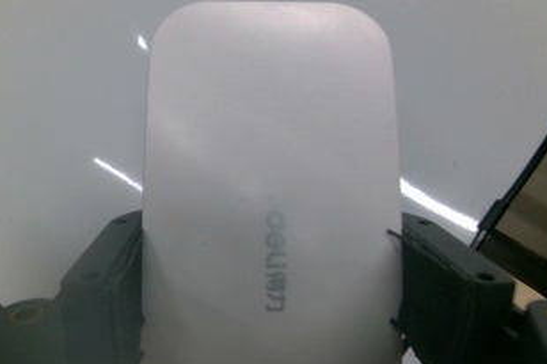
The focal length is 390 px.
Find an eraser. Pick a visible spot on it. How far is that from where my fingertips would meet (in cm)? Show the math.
Where the fingertips would meet: pixel (262, 235), depth ≈ 11.2 cm
Eraser: pixel (269, 178), depth ≈ 8.8 cm
Forward = object depth - fingertip depth = 8.8 - 11.2 = -2.4 cm
Right of the fingertips ≈ 0.0 cm
Down from the fingertips ≈ -1.4 cm
Straight-line distance = sqrt(forward^2 + right^2 + down^2) = sqrt((-2.4)^2 + 0.0^2 + (-1.4)^2) = 2.8 cm
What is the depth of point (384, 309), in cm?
8.7
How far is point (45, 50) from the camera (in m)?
0.172
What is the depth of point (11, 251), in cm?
16.5
